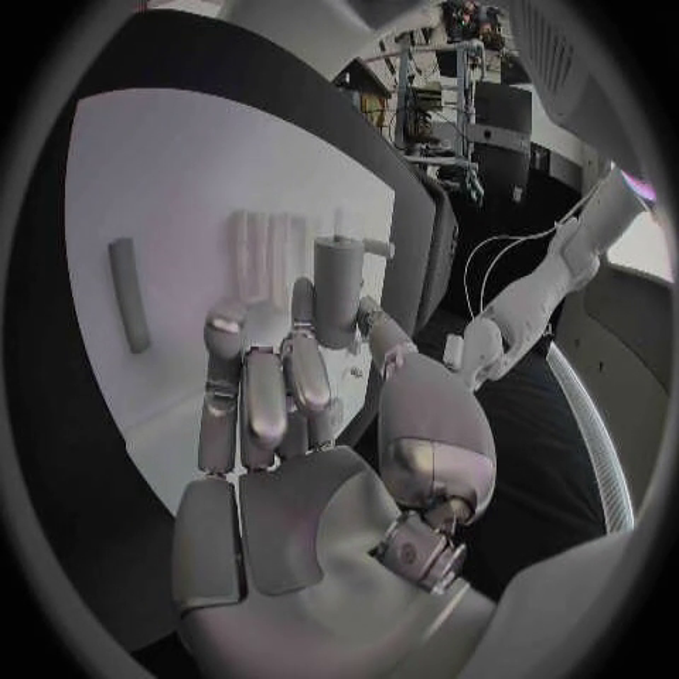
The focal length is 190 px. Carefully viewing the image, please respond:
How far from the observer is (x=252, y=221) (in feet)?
0.392

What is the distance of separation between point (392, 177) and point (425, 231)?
299 mm

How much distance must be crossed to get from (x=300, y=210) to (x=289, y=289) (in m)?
0.058

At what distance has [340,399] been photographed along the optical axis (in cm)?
31.8

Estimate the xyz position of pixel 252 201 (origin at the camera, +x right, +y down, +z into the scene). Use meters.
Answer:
(-0.059, -0.079, 0.116)

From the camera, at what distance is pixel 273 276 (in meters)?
0.149

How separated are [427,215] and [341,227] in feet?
1.466

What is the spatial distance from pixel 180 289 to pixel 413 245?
1.584 ft

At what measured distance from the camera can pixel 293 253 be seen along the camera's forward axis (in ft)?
0.522

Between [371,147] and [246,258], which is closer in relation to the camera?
[246,258]

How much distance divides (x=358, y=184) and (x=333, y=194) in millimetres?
50

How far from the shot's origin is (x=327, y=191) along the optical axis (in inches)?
6.57

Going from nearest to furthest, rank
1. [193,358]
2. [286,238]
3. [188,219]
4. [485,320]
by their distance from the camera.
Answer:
[188,219] → [193,358] → [286,238] → [485,320]

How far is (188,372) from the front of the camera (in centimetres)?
11.4

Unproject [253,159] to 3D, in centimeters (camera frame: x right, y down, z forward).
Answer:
(-5.7, -10.2, 10.5)

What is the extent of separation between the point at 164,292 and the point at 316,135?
161 mm

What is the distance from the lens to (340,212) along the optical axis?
191mm

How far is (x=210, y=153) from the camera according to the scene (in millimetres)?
82

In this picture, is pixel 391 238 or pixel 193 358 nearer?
pixel 193 358

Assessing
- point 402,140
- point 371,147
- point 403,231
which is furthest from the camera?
point 402,140

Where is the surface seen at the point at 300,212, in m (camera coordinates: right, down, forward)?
(-0.029, -0.088, 0.152)

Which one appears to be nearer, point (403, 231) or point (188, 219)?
point (188, 219)

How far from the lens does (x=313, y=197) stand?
157 millimetres
